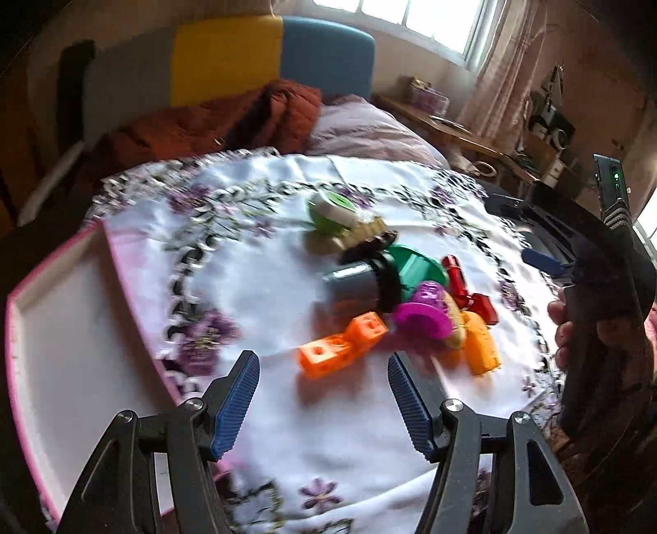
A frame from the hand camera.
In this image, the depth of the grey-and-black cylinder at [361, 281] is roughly 8 inches.
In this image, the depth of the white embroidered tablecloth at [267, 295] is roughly 9 inches.
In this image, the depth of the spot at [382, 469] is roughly 6 inches.
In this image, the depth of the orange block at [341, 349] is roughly 7 inches.
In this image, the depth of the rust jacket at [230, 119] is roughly 20 inches.
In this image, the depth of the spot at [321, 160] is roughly 16 inches.
